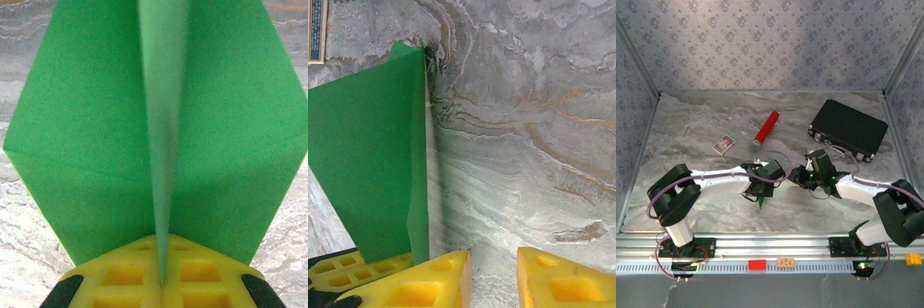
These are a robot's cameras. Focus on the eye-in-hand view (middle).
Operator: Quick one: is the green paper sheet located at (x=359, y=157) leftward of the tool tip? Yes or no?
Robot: yes
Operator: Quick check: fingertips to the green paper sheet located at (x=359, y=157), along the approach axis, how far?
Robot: 7.5 centimeters
